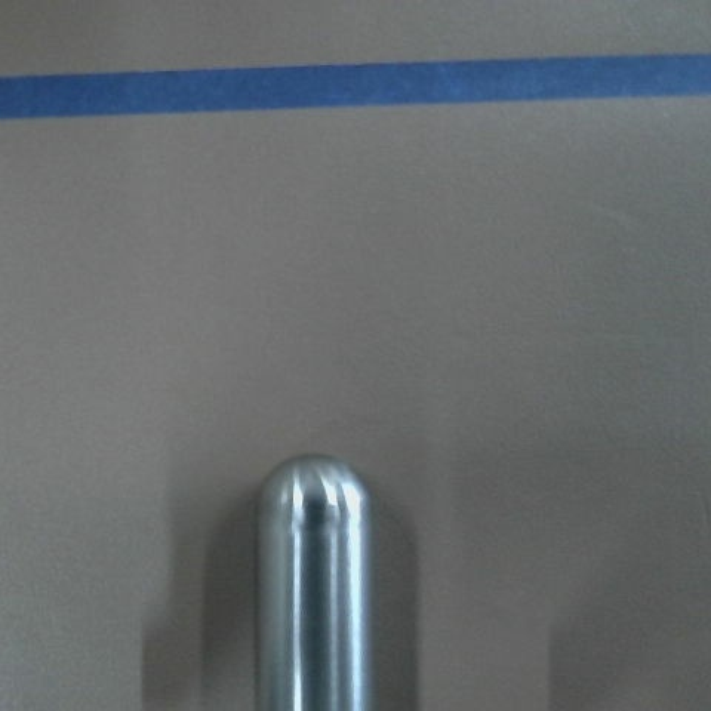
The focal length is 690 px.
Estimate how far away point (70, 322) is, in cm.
15.6
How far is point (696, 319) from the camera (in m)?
0.154
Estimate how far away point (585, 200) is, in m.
0.155
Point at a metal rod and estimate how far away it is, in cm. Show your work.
Position in the image: (314, 502)
Endpoints: (259, 582), (368, 582)
Apparent size = 368 - 259 = 109 px
Physical size ~ 2.3 cm
Distance = focal length * physical size / apparent size = 690 * 2.3 / 109 = 14.6 cm
